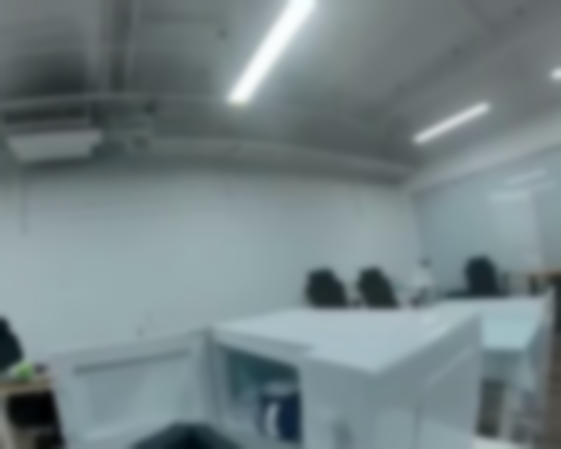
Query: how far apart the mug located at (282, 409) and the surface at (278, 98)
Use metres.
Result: approx. 4.71 m
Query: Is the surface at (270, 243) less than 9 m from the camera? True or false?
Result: true
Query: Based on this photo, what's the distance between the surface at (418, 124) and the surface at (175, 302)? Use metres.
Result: approx. 5.41 m
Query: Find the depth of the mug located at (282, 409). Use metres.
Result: approx. 0.44 m
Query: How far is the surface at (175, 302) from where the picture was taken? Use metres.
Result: approx. 3.17 m
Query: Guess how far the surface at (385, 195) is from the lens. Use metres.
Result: approx. 5.91 m
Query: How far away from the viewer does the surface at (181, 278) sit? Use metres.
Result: approx. 3.29 m
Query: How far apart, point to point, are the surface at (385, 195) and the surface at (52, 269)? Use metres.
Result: approx. 5.94 m
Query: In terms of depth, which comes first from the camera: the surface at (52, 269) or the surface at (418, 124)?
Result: the surface at (52, 269)
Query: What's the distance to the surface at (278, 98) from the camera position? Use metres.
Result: approx. 4.53 m
